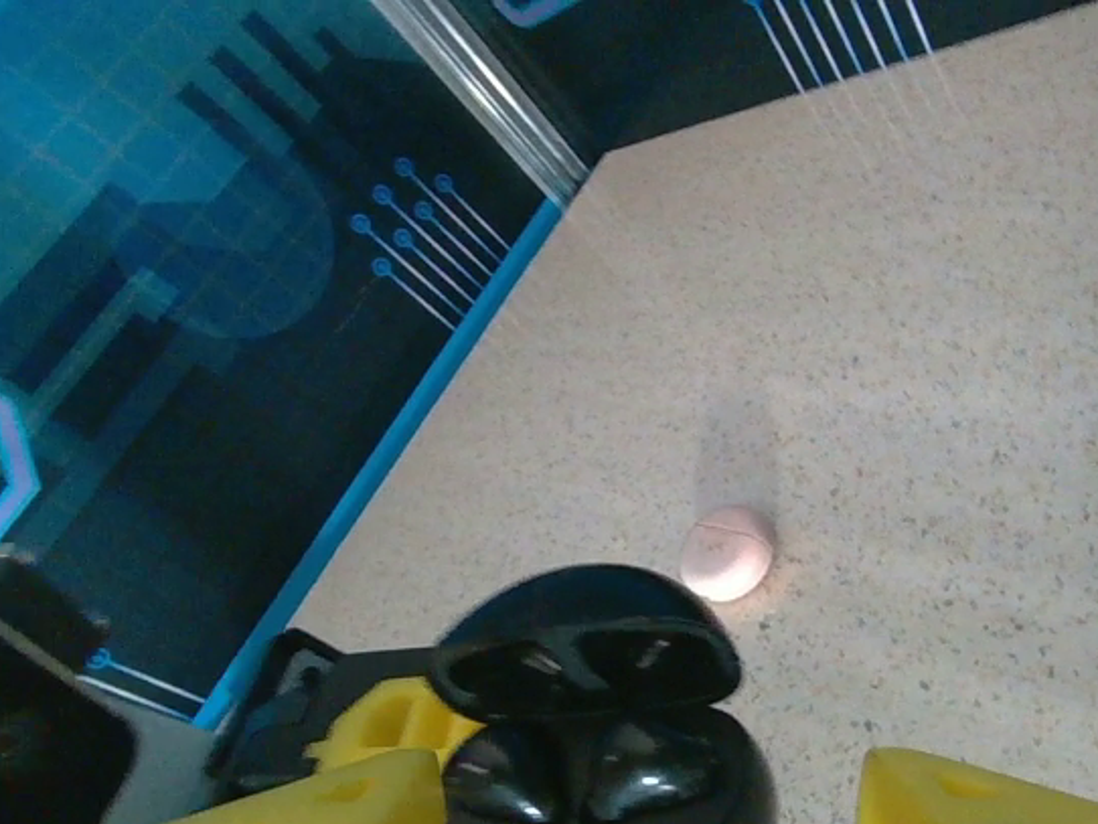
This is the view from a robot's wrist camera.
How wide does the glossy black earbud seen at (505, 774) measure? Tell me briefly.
Something like 16 millimeters.
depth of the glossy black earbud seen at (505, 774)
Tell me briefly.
Approximately 105 millimeters.
